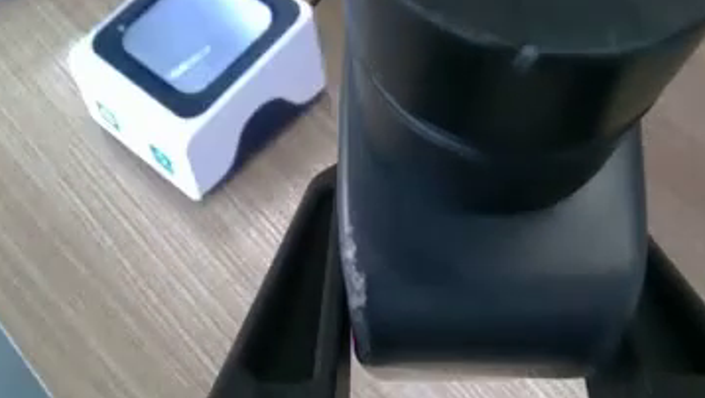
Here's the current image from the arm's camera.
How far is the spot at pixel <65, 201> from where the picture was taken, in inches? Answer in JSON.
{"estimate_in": 14.7}
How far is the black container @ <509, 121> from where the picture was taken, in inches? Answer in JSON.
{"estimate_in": 2.2}
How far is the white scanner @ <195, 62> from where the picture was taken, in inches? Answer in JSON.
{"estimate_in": 13.6}
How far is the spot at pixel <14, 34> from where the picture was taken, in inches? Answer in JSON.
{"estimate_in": 17.2}
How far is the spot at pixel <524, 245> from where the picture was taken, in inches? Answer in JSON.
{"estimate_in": 3.0}
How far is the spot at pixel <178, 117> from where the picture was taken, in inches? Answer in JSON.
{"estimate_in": 13.0}
